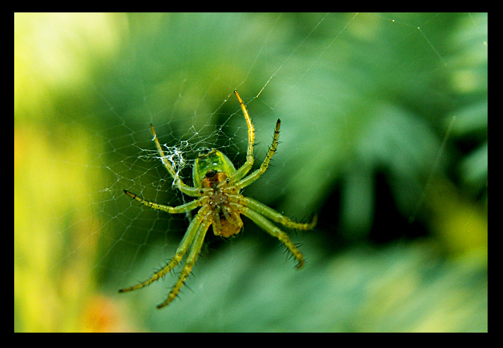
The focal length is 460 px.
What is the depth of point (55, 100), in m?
0.03
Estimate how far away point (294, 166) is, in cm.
3.1
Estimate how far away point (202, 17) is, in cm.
3.1
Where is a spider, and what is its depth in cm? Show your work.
Pixel: (218, 206)
Opposite edges: (128, 291), (279, 119)
Span in the image = √((279 − 128)² + (291 − 119)²) = 229 px
Real span ≈ 1.6 cm
Depth = focal length × real span ÷ span in the image = 460 × 1.6 ÷ 229 = 3.2 cm
